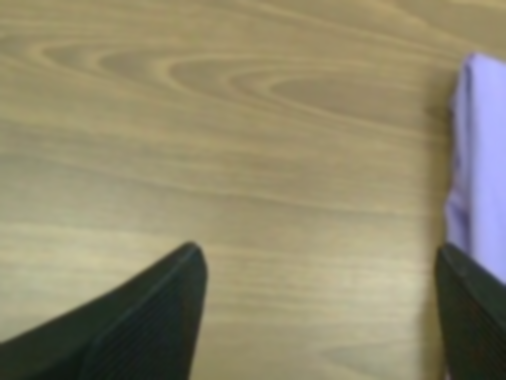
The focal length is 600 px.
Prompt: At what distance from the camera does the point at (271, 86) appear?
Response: 34.5 cm

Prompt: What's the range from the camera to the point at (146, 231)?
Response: 31.6 cm

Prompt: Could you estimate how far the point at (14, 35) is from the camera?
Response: 32.7 cm

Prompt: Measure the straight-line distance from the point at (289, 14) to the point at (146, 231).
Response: 15.1 cm

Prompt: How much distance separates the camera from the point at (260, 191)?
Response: 33.1 cm

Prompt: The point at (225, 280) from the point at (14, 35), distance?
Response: 16.6 cm

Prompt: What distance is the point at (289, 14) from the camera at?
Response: 35.7 cm

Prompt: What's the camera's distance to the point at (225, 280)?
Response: 31.7 cm

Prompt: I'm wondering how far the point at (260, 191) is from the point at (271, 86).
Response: 6.1 cm

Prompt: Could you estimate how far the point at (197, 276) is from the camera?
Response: 14.6 cm

